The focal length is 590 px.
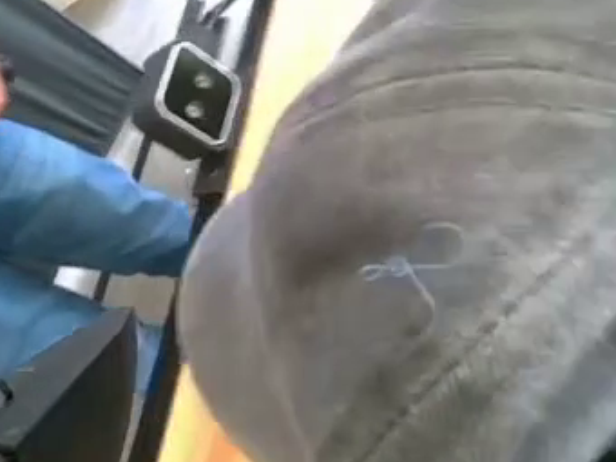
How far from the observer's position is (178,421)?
260 mm

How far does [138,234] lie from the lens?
2.851 ft

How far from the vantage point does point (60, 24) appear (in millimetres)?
1991

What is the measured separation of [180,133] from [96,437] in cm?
22.8

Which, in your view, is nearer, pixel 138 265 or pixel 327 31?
pixel 327 31

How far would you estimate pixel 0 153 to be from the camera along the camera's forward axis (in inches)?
27.27

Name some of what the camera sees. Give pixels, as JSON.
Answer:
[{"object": "crown", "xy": [490, 263]}]

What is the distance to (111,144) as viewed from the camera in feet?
7.37

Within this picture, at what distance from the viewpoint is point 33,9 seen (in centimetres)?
191.2

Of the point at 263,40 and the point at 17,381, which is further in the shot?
the point at 263,40

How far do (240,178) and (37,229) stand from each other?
55.3 centimetres

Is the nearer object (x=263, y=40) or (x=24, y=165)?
(x=263, y=40)

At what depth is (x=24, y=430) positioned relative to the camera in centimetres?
5.7

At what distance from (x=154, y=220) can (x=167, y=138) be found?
0.62m

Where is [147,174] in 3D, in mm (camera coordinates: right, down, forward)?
(-576, -201, 2028)

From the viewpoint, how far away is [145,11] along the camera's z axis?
258.4 centimetres

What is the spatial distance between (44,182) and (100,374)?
29.16 inches

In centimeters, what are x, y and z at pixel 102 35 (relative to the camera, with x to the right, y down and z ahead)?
(-104.4, -99.4, 283.0)
